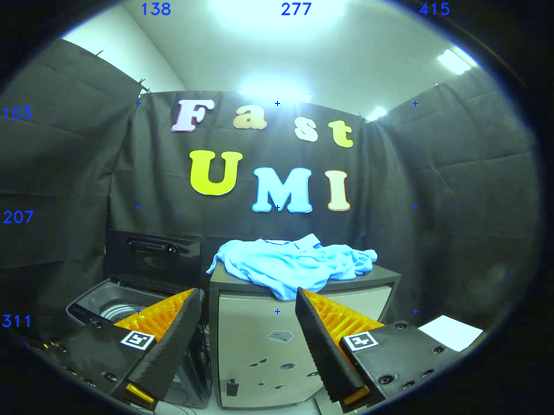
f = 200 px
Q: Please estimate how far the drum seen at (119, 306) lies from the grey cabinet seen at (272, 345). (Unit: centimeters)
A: 60.1
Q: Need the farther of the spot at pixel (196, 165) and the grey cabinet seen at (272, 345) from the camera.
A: spot at pixel (196, 165)
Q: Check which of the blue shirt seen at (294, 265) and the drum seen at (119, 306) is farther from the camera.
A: drum
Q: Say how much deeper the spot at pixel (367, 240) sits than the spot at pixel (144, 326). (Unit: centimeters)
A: 117.6
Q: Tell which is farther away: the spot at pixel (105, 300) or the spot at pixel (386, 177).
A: spot at pixel (386, 177)
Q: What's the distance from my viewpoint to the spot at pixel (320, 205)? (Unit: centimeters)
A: 121.8
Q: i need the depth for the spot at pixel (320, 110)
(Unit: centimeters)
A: 136.2
